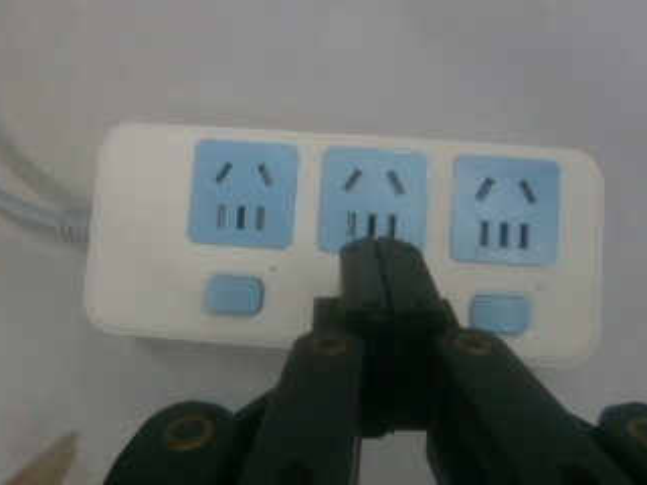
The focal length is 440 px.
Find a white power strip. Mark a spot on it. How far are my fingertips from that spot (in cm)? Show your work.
Where the fingertips would meet: pixel (371, 268), depth ≈ 11.2 cm
White power strip: pixel (231, 207), depth ≈ 14.1 cm
Forward = object depth − fingertip depth = 14.1 − 11.2 = 2.9 cm
Right of the fingertips ≈ -4.3 cm
Down from the fingertips ≈ -1.8 cm
Straight-line distance = √(forward² + right² + down²) = √(2.9² + (-4.3)² + (-1.8)²) = 5.5 cm
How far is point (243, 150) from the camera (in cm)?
14.2
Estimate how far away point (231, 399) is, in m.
0.167
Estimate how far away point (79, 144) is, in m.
0.174
